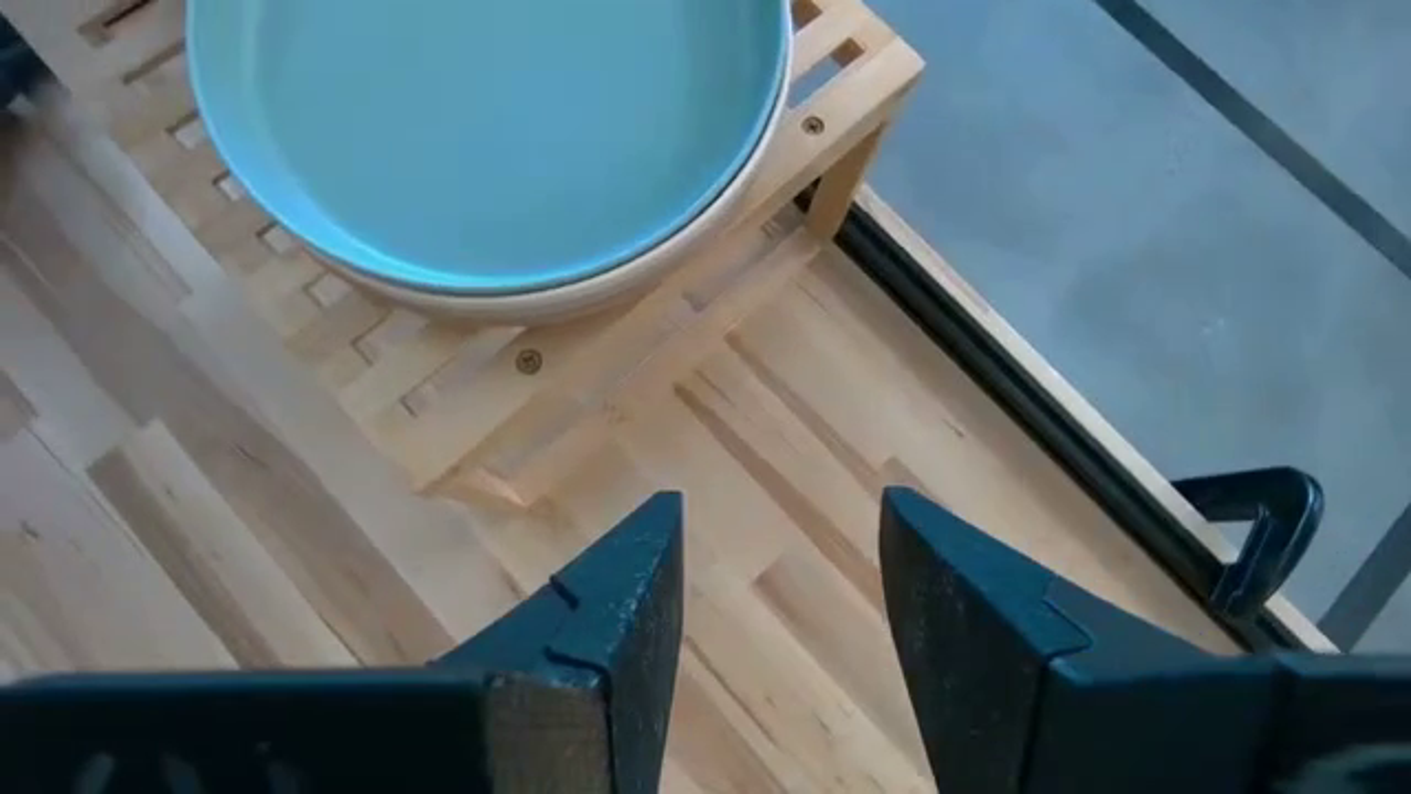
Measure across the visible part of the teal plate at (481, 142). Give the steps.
Actual span ~ 15.8 cm
Edge pixels: (217, 147), (755, 147)
Span in pixels = 755 - 217 = 538 px
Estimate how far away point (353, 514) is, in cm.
39.2
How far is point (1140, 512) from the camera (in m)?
0.42
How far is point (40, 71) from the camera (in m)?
0.43
